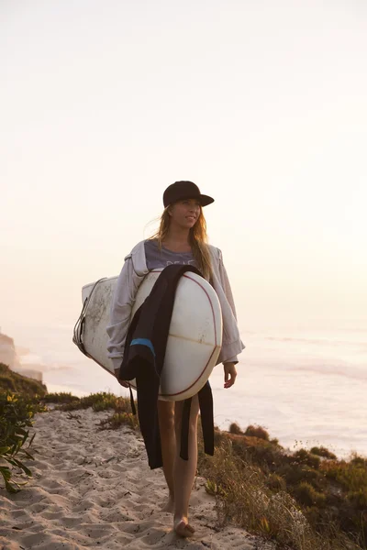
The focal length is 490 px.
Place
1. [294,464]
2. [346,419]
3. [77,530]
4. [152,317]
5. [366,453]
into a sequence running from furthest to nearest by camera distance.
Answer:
1. [346,419]
2. [366,453]
3. [294,464]
4. [77,530]
5. [152,317]

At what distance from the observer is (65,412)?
31.0ft

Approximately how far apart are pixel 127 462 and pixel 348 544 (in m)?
2.86

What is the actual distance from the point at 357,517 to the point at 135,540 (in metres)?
6.58

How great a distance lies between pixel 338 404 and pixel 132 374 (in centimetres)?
3780

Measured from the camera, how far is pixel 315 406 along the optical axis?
125 ft

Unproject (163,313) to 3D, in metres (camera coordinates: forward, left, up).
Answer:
(3.14, 0.13, -0.24)

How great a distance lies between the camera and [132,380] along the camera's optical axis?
348 centimetres

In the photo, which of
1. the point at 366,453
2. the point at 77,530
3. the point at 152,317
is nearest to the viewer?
the point at 152,317

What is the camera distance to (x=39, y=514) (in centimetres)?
406

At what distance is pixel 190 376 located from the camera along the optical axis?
3.03 meters

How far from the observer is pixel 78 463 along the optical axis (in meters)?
5.99

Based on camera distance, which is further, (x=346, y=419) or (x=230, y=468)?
(x=346, y=419)

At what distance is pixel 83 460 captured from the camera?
6.07 metres

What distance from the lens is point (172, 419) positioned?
11.8ft

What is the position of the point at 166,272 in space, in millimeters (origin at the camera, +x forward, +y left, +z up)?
(3254, 112, 15)

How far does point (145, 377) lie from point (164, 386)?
0.14 m

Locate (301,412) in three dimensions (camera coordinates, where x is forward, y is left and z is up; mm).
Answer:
(33469, -7995, -9364)

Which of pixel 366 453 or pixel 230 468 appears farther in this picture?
pixel 366 453

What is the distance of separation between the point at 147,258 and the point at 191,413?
1.13 m

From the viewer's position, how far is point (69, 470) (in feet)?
18.2

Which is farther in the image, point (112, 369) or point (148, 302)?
point (112, 369)

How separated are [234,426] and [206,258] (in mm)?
13649
